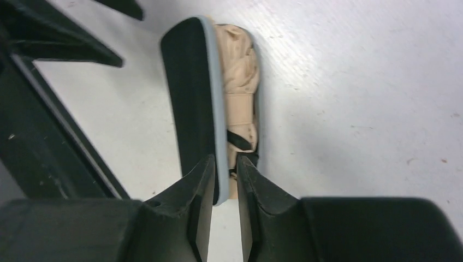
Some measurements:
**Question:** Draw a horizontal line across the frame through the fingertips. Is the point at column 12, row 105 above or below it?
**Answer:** above

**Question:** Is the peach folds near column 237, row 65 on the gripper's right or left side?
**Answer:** right

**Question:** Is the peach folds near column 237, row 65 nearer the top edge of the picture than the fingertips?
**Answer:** yes

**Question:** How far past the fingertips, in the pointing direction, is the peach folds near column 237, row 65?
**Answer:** 0.106 m

